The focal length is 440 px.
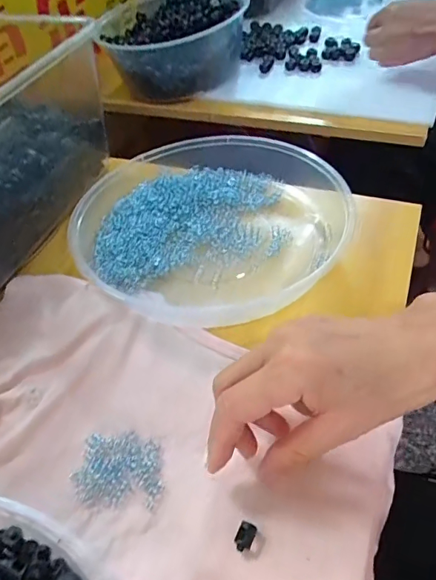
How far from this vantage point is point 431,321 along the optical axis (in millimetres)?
229

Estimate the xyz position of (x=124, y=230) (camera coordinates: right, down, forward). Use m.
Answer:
(-0.084, -0.053, 0.396)

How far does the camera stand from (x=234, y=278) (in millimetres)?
357

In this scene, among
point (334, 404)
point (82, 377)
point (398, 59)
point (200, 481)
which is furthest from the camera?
point (398, 59)

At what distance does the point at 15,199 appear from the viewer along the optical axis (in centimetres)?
35.8

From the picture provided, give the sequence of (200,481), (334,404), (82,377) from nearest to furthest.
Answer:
(334,404) → (200,481) → (82,377)

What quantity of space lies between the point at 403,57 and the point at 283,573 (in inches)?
25.53

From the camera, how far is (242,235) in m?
0.389

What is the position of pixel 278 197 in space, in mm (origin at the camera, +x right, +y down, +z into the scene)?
(59, -90, 425)

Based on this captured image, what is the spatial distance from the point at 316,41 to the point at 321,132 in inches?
9.20

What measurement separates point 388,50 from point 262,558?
0.639m

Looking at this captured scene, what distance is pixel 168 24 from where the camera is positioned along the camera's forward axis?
2.282ft

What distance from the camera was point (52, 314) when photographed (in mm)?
353

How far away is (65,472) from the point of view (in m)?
0.276

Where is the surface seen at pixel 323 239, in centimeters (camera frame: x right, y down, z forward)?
(9.1, -4.3, 37.5)

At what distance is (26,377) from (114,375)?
0.211 ft

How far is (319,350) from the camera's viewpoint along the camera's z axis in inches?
8.50

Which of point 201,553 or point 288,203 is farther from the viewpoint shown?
point 288,203

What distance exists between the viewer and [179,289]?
0.359 metres

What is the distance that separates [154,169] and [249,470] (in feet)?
1.122

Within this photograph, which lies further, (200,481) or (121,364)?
(121,364)

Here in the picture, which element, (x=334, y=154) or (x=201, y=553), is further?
(x=334, y=154)

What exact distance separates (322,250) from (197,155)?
0.184 m
